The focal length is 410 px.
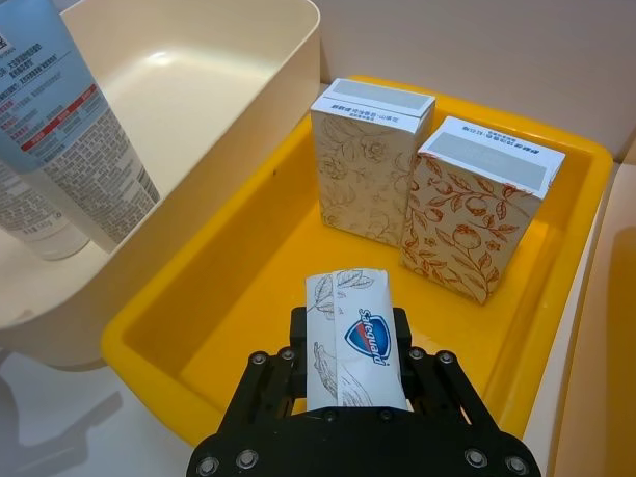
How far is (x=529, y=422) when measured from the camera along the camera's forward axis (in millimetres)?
215

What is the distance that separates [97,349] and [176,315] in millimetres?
62

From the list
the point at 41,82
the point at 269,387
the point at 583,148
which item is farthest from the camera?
the point at 583,148

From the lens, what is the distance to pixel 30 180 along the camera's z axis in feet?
0.684

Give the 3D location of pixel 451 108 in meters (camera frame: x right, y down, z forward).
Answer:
(0.088, -0.085, 0.266)

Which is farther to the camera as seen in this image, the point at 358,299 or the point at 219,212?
the point at 219,212

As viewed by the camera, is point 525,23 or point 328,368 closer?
point 328,368

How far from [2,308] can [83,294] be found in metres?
0.146

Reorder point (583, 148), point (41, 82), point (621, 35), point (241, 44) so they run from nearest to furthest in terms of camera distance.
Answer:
point (41, 82) < point (583, 148) < point (621, 35) < point (241, 44)

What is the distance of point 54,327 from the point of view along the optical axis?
0.678ft

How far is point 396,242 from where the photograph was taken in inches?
11.00

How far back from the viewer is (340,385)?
0.141 metres

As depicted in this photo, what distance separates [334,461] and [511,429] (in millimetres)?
87

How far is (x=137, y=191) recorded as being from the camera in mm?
254

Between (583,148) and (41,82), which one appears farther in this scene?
(583,148)

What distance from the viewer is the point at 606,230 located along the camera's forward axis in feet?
0.867

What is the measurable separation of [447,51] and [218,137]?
0.202 metres

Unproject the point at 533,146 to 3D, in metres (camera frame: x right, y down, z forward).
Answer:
(0.105, -0.045, 0.195)

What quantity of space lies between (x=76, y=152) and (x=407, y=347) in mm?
193

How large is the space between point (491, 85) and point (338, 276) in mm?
257

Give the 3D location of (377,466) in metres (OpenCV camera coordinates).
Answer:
(0.015, 0.058, 0.102)

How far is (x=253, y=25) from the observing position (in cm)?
40.2

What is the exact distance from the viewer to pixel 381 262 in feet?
0.922
